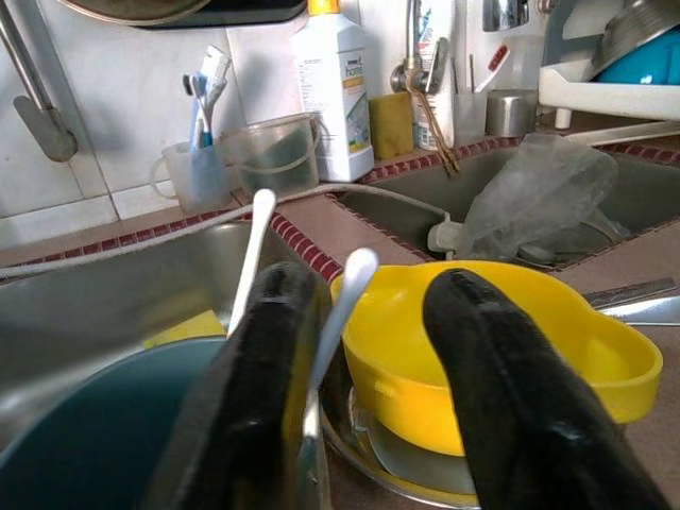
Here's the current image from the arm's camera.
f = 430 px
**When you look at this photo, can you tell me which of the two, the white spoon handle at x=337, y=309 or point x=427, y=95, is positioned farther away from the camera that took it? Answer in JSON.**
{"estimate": "point x=427, y=95"}

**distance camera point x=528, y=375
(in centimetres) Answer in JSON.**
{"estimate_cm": 6.3}

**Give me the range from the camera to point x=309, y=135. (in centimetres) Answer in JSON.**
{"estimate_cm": 53.8}

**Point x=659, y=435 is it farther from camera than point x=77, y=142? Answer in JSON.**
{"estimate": false}

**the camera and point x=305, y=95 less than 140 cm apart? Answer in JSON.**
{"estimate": true}

